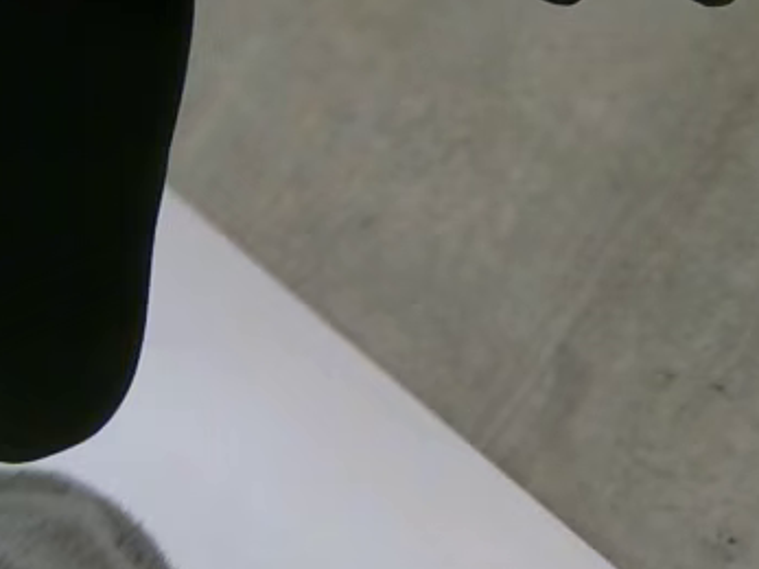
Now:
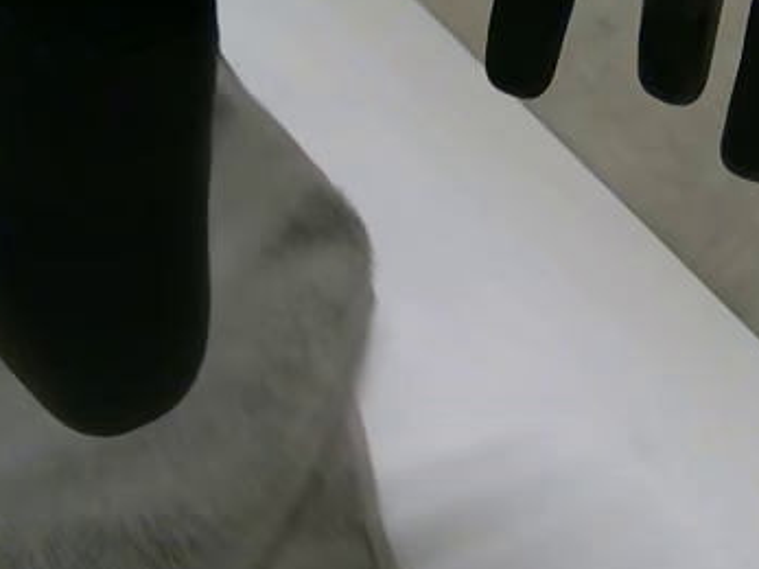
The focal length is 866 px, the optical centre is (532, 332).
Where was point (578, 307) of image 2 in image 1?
[362, 511]
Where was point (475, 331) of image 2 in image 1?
[262, 562]
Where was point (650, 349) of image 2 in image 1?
[434, 538]
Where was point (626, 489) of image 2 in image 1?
out of view
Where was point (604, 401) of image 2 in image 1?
out of view
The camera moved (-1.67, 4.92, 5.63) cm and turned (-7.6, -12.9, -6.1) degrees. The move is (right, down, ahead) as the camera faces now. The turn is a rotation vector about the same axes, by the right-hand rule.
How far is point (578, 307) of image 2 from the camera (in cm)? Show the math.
Same point in image 1: (362, 511)
Lens distortion: small
Without the rotation = (362, 511) rotated by (7.6, 12.9, 6.1) degrees = (549, 383)
Shift in y = 383 - 307 = 76 px
Pixels from centre = 383 - 332 = 51 px
Depth = (focal length × move down - pixels from centre × move ahead) / shift = (866 × 4.92 - 51 × 5.63) / 76 = (4260.72 - 287.13) / 76 = 3973.59 / 76 = 52.3 cm
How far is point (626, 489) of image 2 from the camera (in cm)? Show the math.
Same point in image 1: out of view, so can't triangulate
Depth ≈ 40.1 cm
